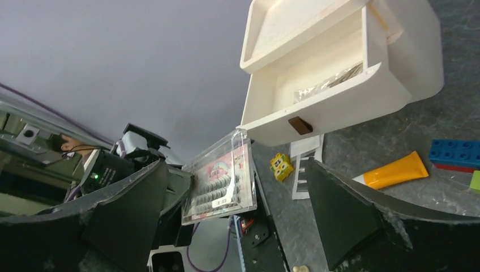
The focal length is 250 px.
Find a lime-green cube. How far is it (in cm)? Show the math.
Pixel: (475, 178)
Endpoints: (474, 171), (474, 191)
Span in the image = 191 − 171 = 20 px
Physical span ≈ 2.6 cm
Depth = focal length × physical span ÷ span in the image = 250 × 2.6 ÷ 20 = 32.5 cm
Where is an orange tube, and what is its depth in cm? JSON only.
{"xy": [405, 170], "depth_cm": 39.1}
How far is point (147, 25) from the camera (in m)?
0.639
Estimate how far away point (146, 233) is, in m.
0.114
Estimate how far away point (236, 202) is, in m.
0.184
